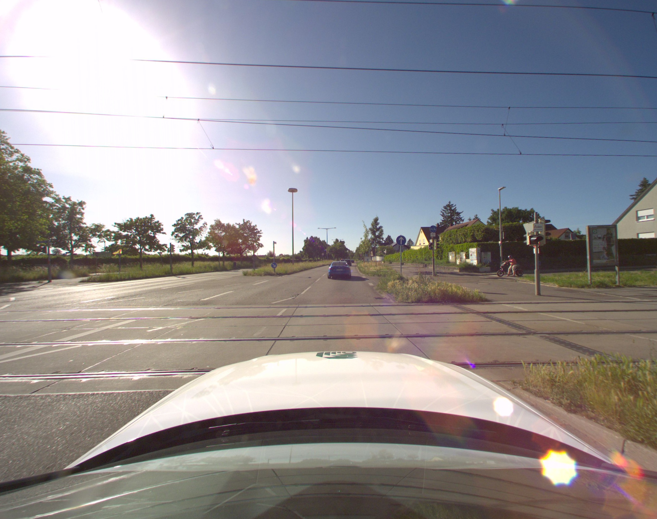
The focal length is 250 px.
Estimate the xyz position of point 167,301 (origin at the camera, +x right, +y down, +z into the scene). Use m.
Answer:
(-6.70, 1.74, 9.96)

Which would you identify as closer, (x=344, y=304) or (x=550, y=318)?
(x=550, y=318)

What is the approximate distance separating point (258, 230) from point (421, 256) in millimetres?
44562

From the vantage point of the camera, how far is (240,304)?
8961 millimetres

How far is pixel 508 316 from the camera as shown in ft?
21.8

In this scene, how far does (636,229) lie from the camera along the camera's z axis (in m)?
31.8

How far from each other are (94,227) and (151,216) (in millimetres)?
8840

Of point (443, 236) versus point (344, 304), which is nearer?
point (344, 304)

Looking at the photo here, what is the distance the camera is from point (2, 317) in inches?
288

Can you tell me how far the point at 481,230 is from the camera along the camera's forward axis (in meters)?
24.7

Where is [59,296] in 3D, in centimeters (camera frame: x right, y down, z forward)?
(-1299, 180, 1167)

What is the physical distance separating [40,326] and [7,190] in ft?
78.2

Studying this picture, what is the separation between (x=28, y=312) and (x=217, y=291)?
6379mm

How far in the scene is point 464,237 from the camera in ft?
89.6

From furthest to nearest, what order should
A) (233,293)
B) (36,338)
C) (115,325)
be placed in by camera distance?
(233,293), (115,325), (36,338)

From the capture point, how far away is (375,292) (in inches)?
476

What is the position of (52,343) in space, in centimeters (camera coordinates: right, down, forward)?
(-562, 169, 493)

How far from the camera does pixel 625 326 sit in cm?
550

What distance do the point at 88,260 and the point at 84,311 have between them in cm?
4469

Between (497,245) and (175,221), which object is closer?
(497,245)

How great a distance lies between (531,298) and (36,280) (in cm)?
3536

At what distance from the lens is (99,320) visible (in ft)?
21.7

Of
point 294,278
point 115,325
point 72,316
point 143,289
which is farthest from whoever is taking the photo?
point 294,278
